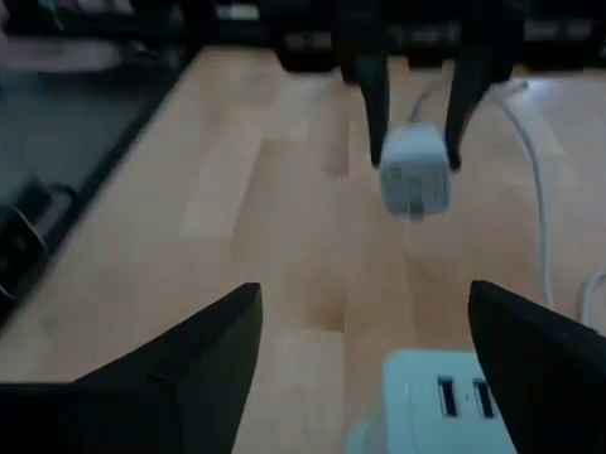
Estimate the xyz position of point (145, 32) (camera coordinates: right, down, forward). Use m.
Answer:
(-0.216, -0.269, 0.568)

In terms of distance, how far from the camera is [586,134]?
0.434 metres

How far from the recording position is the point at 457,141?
215 millimetres

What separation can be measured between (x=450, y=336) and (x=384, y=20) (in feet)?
0.625

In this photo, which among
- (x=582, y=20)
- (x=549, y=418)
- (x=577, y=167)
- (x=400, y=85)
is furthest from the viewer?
(x=400, y=85)

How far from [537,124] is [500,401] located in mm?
454

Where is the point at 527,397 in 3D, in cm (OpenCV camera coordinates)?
(4.4, 3.3, 7.7)

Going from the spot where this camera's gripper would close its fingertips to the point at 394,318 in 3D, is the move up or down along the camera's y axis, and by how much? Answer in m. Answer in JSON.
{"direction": "down", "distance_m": 0.039}

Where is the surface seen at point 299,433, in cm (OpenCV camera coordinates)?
(-0.1, 10.3, 20.3)

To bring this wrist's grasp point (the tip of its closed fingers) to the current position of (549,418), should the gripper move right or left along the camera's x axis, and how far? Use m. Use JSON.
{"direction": "right", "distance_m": 0.028}

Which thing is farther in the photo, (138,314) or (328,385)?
(138,314)

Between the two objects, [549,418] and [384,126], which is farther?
[384,126]

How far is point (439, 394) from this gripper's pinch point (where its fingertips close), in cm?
4.8

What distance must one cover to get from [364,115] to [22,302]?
14.03 inches

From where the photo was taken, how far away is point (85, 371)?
22.8 centimetres

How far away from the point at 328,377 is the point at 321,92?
367mm

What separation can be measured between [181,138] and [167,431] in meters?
0.392

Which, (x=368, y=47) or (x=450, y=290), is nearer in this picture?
(x=368, y=47)

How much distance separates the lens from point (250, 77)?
1.731ft

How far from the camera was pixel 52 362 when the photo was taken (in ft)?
0.760

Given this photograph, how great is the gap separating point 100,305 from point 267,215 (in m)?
0.133

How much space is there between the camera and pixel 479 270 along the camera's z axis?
0.284 m

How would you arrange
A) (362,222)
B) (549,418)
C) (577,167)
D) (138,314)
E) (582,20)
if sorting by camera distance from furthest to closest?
(577,167), (362,222), (138,314), (582,20), (549,418)

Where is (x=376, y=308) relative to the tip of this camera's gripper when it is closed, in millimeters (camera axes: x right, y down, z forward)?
(32, 34, 151)

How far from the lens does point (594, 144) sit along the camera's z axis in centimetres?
41.8

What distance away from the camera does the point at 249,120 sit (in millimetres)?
445

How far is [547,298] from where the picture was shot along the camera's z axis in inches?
10.45
